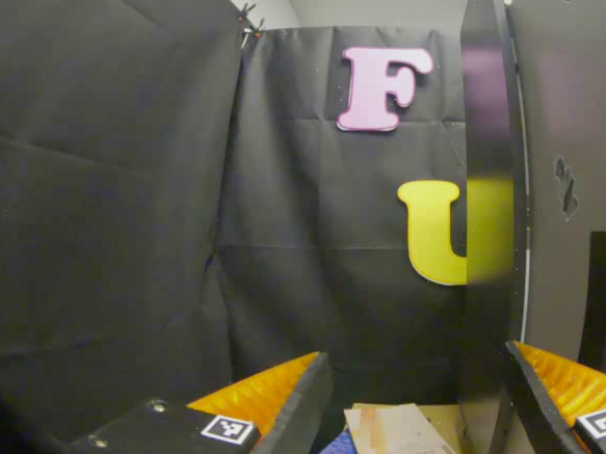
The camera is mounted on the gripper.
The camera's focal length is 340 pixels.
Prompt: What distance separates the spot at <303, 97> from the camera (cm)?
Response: 92.4 cm

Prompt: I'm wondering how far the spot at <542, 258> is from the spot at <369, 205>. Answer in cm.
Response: 60.4 cm

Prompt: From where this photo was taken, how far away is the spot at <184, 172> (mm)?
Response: 829 mm

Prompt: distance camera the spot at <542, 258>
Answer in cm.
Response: 28.1 cm

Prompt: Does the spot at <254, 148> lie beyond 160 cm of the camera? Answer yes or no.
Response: no

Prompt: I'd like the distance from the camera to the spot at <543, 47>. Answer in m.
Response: 0.232 m

